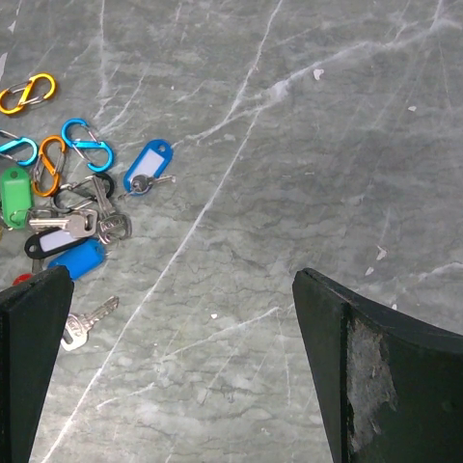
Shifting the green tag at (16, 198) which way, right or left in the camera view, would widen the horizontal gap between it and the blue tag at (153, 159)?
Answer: left
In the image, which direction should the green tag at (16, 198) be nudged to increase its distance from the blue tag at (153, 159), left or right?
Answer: left
